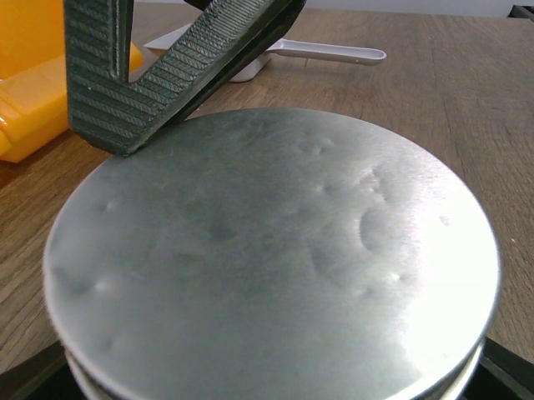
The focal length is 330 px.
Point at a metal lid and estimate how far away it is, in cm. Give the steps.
Location: (275, 253)
Endpoints: (45, 254), (497, 254)
Size in pixels = 497 - 45 = 452 px
True size ≈ 7.6 cm
Distance = focal length × true size / size in pixels = 330 × 7.6 / 452 = 5.5 cm
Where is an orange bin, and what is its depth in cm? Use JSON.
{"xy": [34, 118], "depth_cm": 16.8}
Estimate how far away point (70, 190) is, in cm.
17.1
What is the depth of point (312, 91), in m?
0.26
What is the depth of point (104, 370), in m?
0.04
